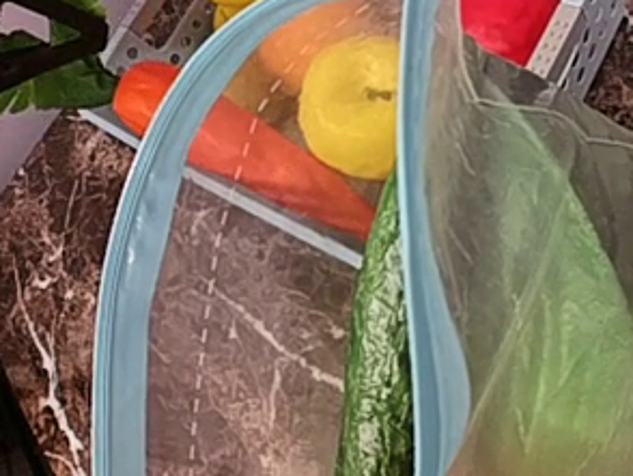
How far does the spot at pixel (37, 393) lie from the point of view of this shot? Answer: I'd estimate 20.4 inches.
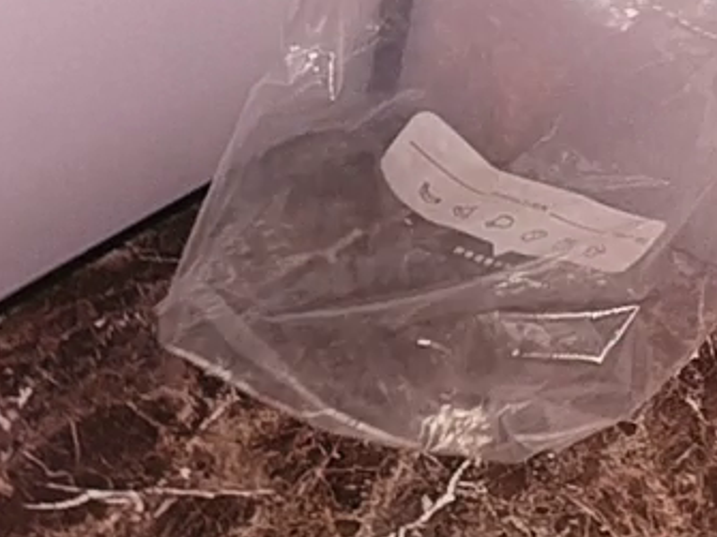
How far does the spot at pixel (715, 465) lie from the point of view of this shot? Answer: I'd estimate 21.3 inches.
